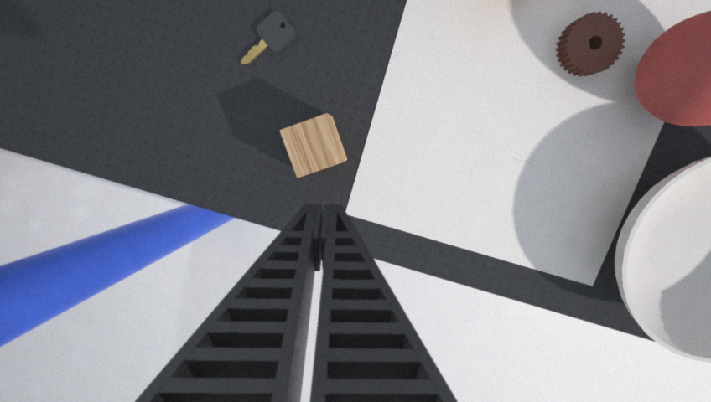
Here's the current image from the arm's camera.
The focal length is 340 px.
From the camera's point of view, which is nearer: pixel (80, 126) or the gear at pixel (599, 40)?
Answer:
The gear at pixel (599, 40)
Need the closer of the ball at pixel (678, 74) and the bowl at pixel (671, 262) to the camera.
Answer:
The ball
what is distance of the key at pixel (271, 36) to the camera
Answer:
247 mm
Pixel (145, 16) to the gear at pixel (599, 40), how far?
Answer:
320 mm
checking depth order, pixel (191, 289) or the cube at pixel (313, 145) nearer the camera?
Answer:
The cube at pixel (313, 145)
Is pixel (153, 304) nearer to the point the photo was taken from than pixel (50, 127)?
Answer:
Nope
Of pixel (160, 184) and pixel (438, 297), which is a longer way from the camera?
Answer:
Pixel (438, 297)
